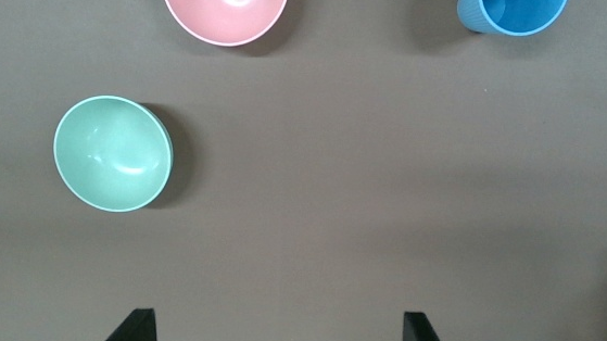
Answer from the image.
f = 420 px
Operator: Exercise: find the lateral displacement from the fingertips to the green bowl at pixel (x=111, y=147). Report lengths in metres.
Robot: 0.234 left
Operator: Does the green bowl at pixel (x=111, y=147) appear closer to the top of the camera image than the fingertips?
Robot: yes
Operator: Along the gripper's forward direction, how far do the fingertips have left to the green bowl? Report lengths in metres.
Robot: 0.367
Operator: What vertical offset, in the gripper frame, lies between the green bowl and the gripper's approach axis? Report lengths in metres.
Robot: 0.044 up
